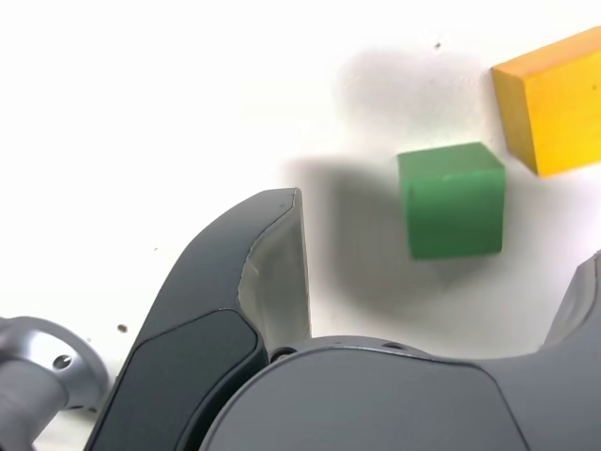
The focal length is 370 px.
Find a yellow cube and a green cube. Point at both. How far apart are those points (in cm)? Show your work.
Yellow cube: at (547, 88), depth ≈ 12.8 cm
Green cube: at (452, 185), depth ≈ 14.8 cm
Offset in the image plane ≈ 4.1 cm
Depth offset = 14.8 − 12.8 = 2.0 cm
Distance = √(offset in the image plane² + depth offset²) = √(4.1² + 2.0²) = 4.6 cm
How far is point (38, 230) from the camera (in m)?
0.257
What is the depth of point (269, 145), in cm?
19.7
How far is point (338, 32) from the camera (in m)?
0.166
